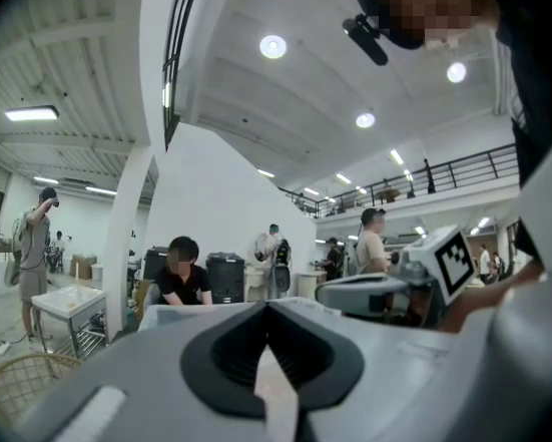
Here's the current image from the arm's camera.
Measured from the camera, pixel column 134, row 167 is 1.4 m away.
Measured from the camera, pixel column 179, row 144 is 2.5 m away.
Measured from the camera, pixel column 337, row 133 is 5.5 m away.
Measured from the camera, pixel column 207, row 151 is 2.9 m away.
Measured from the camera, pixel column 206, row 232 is 2.6 m away.
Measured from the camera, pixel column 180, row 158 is 2.5 m away.
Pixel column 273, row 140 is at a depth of 6.2 m.
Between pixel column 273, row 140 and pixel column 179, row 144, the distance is 4.6 m.
